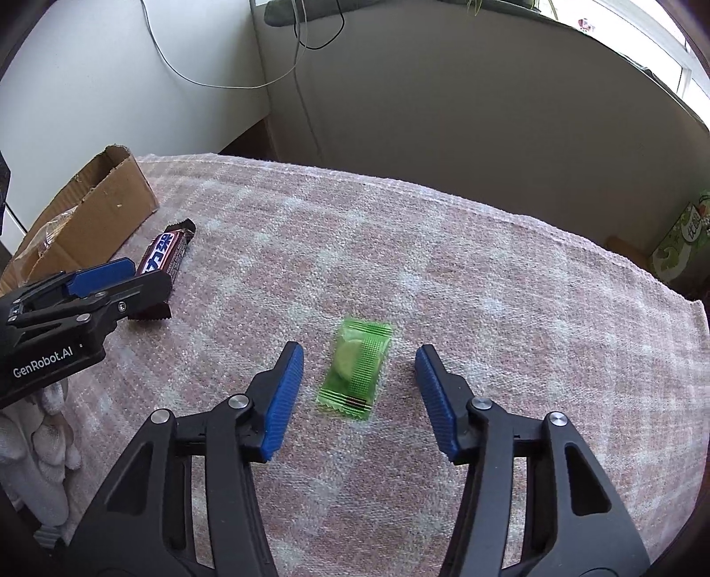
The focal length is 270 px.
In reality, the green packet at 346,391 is 0.02 metres wide.
